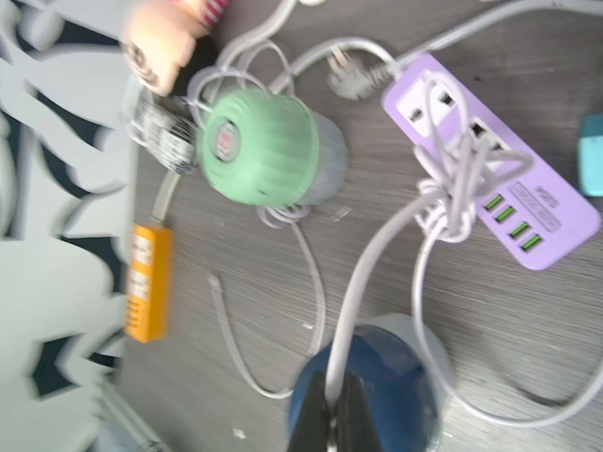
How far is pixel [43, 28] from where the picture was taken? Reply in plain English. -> The camera is separated from pixel [43, 28] by 51.8 centimetres.
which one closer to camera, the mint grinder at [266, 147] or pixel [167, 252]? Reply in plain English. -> Between the mint grinder at [266, 147] and pixel [167, 252], the one closer to the camera is the mint grinder at [266, 147].
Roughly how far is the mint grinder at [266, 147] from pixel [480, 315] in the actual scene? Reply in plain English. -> The Euclidean distance from the mint grinder at [266, 147] to pixel [480, 315] measures 19.7 centimetres.
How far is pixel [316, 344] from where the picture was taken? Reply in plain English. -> Pixel [316, 344] is at a depth of 33.5 centimetres.
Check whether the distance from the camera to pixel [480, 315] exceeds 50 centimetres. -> No.
